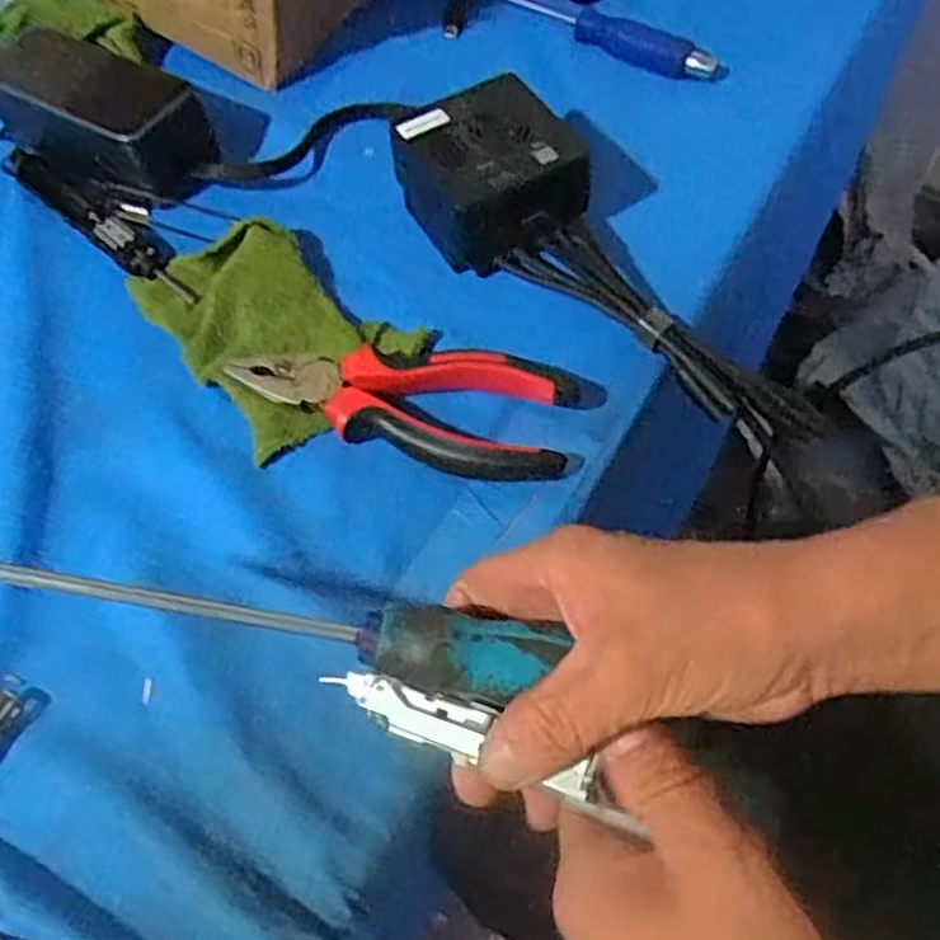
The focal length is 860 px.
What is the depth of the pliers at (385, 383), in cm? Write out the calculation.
Edge pixels: (223, 370), (577, 459)
True size parallel to the image plane ≈ 16.1 cm
Apparent size = √((577 - 223)² + (459 - 370)²) = 365 px
Distance from the camera = focal length · true size / apparent size = 860 · 16.1 / 365 = 37.9 cm
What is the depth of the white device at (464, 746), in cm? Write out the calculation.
Edge pixels: (319, 680), (618, 804)
True size parallel to the image plane ≈ 10.7 cm
Apparent size = √((618 - 319)² + (804 - 680)²) = 324 px
Distance from the camera = focal length · true size / apparent size = 860 · 10.7 / 324 = 28.4 cm
